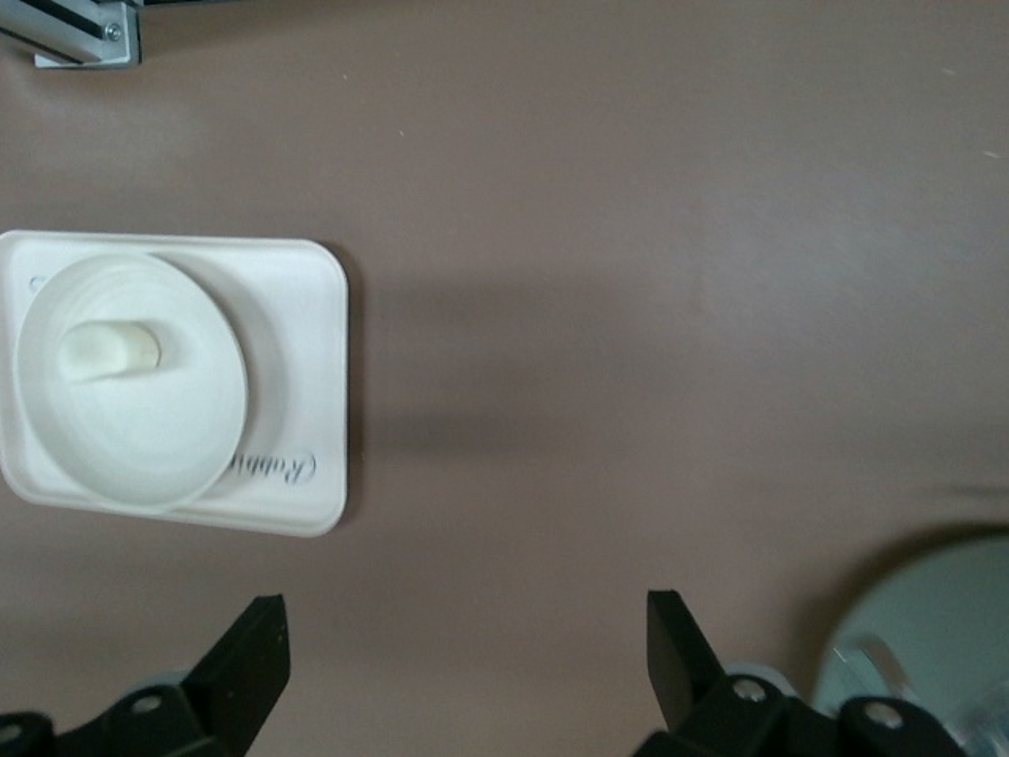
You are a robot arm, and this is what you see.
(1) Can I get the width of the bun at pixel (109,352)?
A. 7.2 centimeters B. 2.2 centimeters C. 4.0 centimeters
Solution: C
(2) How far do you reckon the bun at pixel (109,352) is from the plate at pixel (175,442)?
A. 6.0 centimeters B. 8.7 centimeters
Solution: B
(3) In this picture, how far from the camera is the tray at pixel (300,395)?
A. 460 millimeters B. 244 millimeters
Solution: A
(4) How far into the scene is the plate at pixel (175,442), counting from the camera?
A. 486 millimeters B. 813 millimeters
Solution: A
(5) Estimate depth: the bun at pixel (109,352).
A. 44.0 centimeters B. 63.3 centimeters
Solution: A
